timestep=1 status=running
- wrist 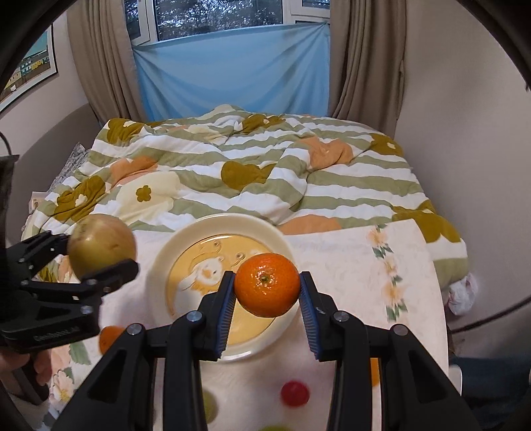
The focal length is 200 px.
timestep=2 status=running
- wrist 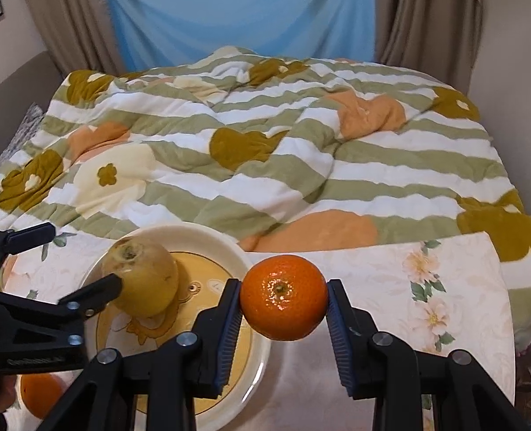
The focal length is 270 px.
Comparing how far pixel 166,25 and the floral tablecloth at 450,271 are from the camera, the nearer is the floral tablecloth at 450,271.
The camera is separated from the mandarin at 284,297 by 10.0 cm.
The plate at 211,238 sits 24.5 cm from the camera.
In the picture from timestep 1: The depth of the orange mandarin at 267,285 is 10.2 cm.
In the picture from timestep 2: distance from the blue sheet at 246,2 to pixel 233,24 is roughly 13.5 cm
